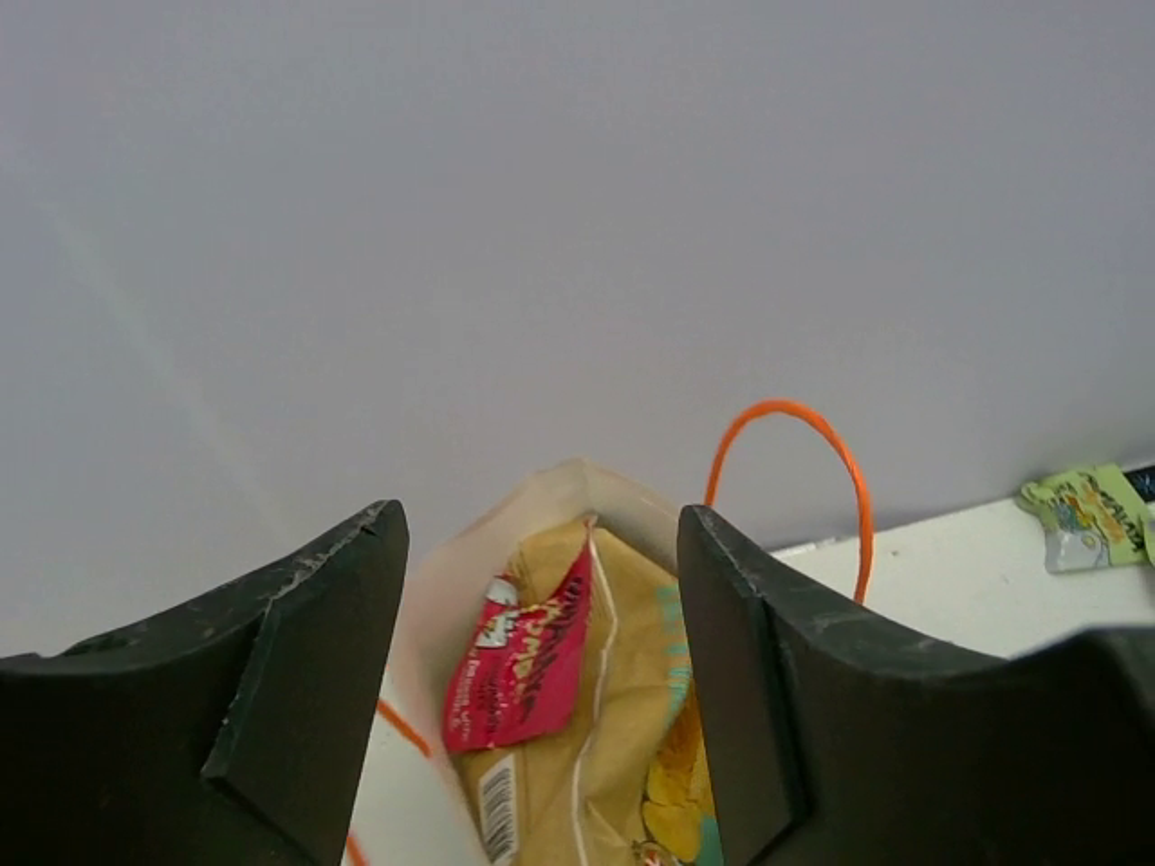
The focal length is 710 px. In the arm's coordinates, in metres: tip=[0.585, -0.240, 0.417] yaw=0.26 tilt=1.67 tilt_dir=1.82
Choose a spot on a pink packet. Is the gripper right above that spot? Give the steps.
Pink packet: pixel (515, 681)
Where the gripper would land: (587, 763)
Error right in the picture ~ -0.031 m
Error up in the picture ~ 0.043 m
Picture right, in the arm's axes = (cos(yaw), sin(yaw)) = (cos(0.26), sin(0.26)) = (0.966, 0.257)
Picture up, in the arm's axes = (-sin(yaw), cos(yaw)) = (-0.257, 0.966)
Move = error right * picture right + error up * picture up = -0.031 * (0.966, 0.257) + 0.043 * (-0.257, 0.966) = (-0.041, 0.034) m
Target = tip + move = (0.585, -0.240) + (-0.041, 0.034) = (0.544, -0.206) m
Distance to move = sqrt((-0.041)**2 + 0.034**2) = 0.053 m
Lined up (within 0.02 m)? 0.053 >= 0.02, so no
